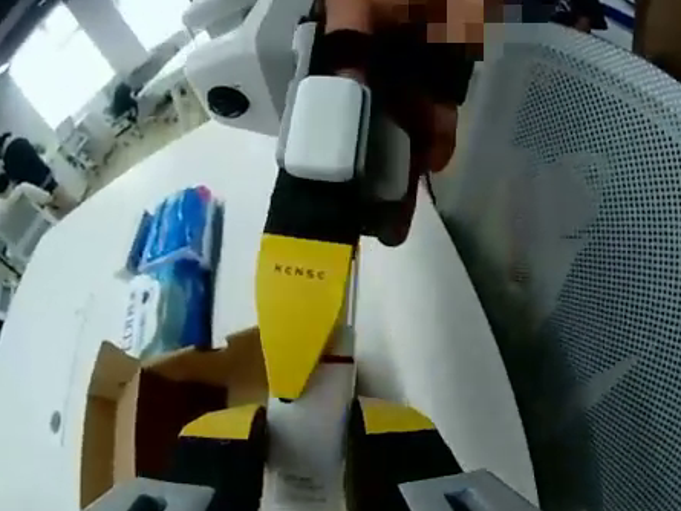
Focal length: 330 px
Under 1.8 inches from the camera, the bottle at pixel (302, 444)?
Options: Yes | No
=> No
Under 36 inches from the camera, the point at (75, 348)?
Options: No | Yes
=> Yes
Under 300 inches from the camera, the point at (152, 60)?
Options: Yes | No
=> Yes
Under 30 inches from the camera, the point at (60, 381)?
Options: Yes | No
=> Yes
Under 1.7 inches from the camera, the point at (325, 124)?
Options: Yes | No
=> No
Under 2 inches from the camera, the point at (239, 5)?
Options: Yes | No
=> No
